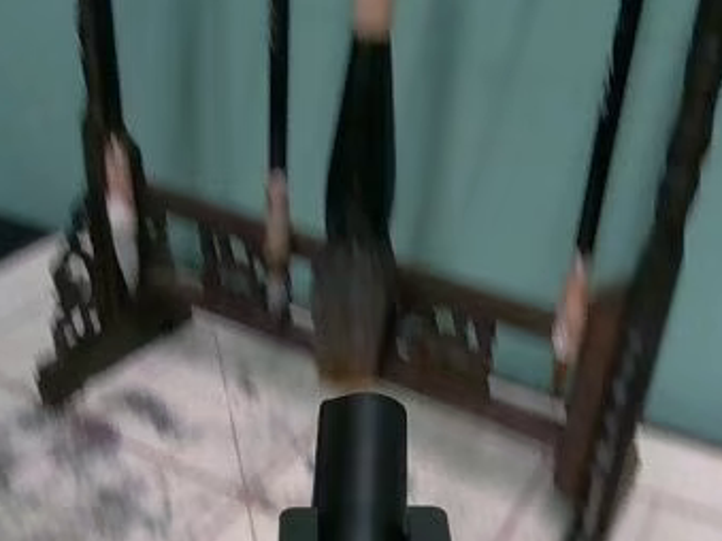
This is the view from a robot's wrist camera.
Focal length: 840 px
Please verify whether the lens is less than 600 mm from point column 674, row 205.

yes

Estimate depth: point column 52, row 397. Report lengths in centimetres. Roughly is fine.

40 cm, roughly.

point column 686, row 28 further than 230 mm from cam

yes

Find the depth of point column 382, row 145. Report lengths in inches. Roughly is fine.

It's roughly 11 in from the lens.

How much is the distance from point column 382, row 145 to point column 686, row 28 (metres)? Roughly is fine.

My estimate is 0.15 m.

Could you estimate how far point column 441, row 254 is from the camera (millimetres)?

444 mm from the camera.

